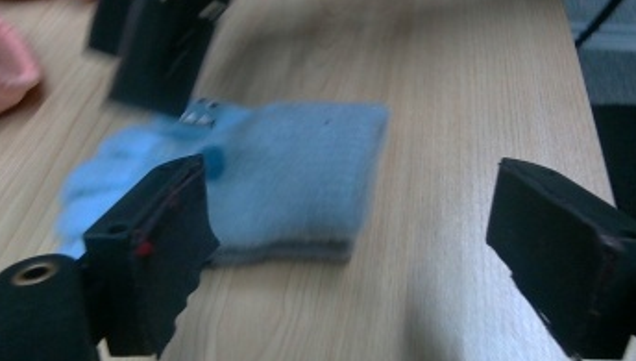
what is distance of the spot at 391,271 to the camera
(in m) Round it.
Relative to the camera, the spot at 391,271 sits at a depth of 0.15 m.
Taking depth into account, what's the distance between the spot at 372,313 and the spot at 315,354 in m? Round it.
In the real scene, the spot at 372,313 and the spot at 315,354 are separated by 0.02 m, point to point.
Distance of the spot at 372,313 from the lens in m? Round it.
The z-distance from the camera to the spot at 372,313 is 0.14 m.
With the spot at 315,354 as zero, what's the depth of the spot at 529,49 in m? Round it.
How much farther the spot at 529,49 is than the spot at 315,354 from the camera: 0.07 m.
